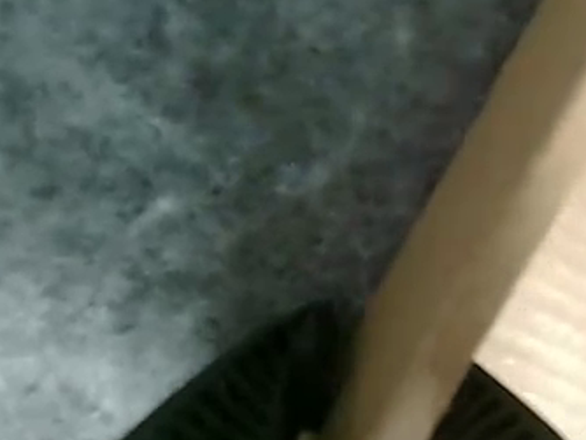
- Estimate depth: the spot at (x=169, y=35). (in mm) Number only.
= 92
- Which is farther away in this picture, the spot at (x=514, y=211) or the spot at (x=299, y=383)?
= spot at (x=299, y=383)
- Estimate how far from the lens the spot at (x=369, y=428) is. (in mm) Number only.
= 87
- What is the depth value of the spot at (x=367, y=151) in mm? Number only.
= 95
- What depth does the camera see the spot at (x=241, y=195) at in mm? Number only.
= 98
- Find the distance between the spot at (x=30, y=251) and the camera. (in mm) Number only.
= 103
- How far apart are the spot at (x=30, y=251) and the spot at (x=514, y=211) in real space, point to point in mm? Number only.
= 60
